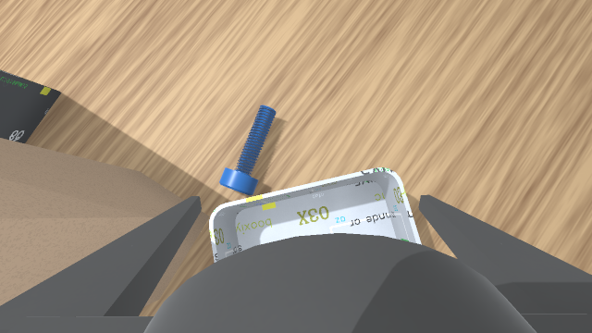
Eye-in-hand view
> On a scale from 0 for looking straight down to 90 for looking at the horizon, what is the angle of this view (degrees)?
12
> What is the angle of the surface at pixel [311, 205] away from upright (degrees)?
90
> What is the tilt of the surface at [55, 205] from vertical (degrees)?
0
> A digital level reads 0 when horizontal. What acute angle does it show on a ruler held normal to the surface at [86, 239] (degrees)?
0
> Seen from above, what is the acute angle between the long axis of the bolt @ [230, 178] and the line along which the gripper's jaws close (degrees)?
69
